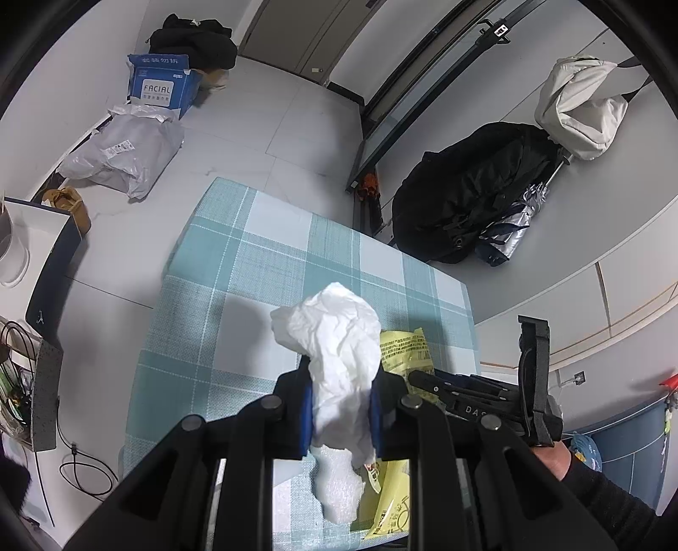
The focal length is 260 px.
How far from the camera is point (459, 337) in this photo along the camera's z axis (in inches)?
14.61

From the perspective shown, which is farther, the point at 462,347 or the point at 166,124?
the point at 166,124

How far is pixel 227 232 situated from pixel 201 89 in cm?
138.1

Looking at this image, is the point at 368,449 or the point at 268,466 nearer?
the point at 268,466

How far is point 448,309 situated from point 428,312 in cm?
5.6

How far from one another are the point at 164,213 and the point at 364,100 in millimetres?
2047

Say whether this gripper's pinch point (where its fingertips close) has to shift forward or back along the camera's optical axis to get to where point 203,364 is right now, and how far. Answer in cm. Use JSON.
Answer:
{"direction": "forward", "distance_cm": 5.4}

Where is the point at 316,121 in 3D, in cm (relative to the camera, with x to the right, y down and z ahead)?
(-13.3, -101.0, 134.4)

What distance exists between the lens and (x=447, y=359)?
0.34 meters

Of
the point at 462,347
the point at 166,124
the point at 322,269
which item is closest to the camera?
the point at 322,269

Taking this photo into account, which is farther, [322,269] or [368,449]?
[322,269]

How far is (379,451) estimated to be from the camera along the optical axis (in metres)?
0.07

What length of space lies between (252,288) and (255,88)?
5.448 ft

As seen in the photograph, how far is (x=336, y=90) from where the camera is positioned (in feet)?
5.97

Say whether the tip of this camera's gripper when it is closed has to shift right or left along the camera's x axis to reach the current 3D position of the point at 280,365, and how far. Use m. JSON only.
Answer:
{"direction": "left", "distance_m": 0.051}

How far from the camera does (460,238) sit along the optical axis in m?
0.51

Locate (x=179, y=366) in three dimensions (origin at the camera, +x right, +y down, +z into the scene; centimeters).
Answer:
(-12.6, 6.2, 17.2)

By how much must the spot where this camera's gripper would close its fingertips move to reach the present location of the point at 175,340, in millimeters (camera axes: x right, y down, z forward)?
(-132, 7, 49)

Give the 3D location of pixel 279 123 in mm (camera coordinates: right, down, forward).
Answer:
(-313, -873, 1150)

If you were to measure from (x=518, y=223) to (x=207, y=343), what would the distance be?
552 mm

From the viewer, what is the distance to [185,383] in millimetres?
170

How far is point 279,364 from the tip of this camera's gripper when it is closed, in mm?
109

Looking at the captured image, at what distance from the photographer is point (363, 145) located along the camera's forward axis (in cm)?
139.8

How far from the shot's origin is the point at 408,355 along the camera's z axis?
10.44 inches

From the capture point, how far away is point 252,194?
28.4 cm

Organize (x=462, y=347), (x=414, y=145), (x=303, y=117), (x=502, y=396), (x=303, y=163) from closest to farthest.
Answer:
(x=502, y=396) → (x=462, y=347) → (x=414, y=145) → (x=303, y=163) → (x=303, y=117)

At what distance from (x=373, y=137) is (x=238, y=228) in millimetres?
1381
